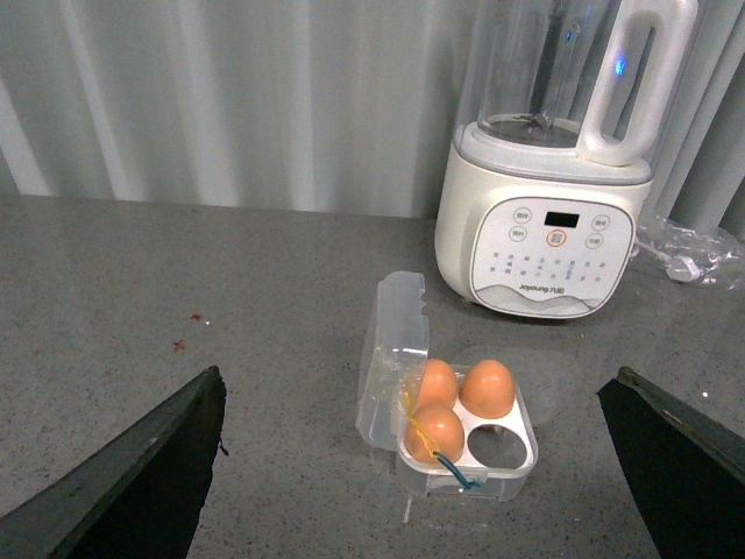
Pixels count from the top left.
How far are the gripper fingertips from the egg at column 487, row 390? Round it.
27 cm.

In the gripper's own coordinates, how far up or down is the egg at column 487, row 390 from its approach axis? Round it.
17 cm down.

